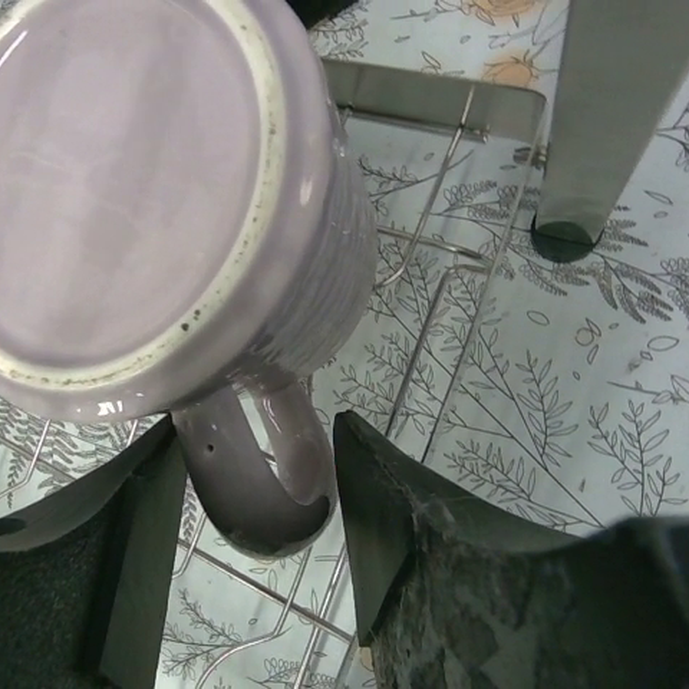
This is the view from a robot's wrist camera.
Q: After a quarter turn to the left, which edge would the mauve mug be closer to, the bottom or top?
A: Bottom
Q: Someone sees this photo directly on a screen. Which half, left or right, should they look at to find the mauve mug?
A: Left
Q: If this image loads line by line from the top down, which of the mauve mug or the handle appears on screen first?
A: The mauve mug
